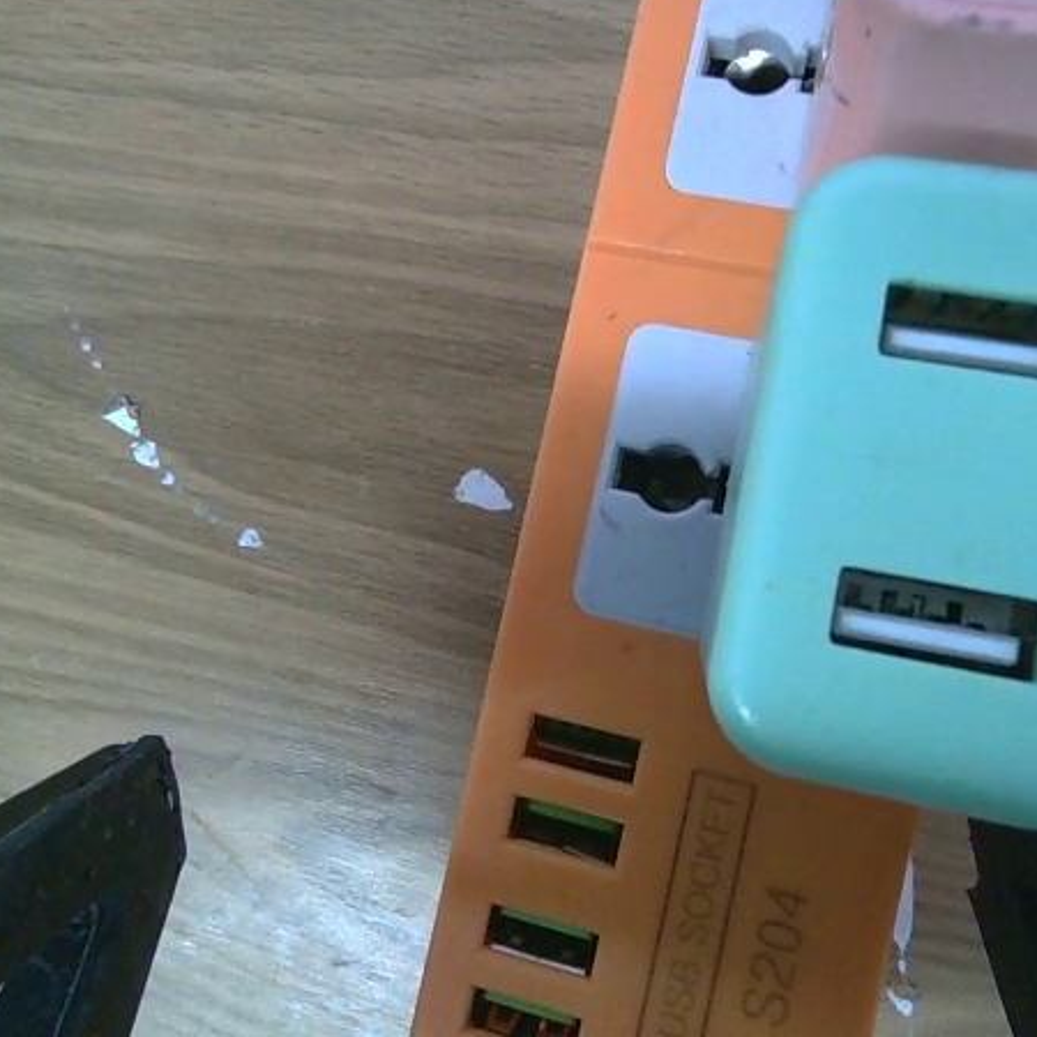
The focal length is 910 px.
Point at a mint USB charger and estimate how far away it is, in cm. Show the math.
Position in the image: (955, 501)
Endpoints: (905, 797), (1010, 172)
Apparent size = √((1010 - 905)² + (797 - 172)²) = 634 px
Actual size ≈ 3.9 cm
Depth = focal length · actual size / apparent size = 910 · 3.9 / 634 = 5.6 cm
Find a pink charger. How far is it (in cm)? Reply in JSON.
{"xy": [994, 47], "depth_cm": 6.0}
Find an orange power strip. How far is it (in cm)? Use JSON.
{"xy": [646, 886], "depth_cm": 9.8}
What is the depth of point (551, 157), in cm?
13.9
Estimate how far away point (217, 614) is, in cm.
14.3
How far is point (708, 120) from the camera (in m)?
0.104
